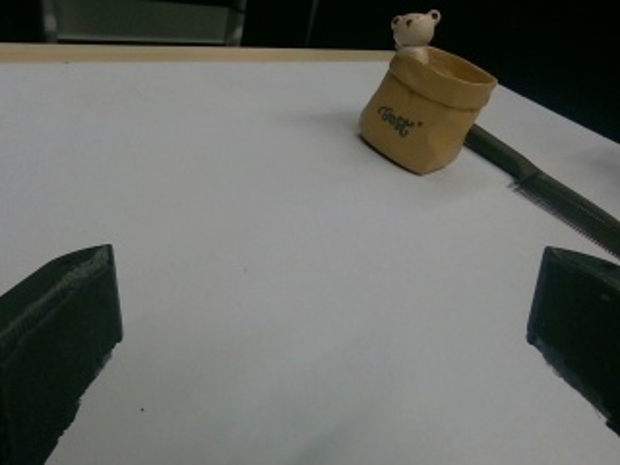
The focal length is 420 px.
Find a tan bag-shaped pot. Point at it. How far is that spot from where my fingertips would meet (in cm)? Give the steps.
Where the fingertips would meet: pixel (322, 260), depth ≈ 11.4 cm
Tan bag-shaped pot: pixel (431, 97), depth ≈ 29.7 cm
Ahead = object depth - fingertip depth = 29.7 - 11.4 = 18.3 cm
Right of the fingertips ≈ 9.2 cm
Down from the fingertips ≈ -10.3 cm
Distance = √(ahead² + right² + down²) = √(18.3² + 9.2² + (-10.3)²) = 22.9 cm
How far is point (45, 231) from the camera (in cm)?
19.5
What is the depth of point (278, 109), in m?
0.363
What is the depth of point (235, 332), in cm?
17.9
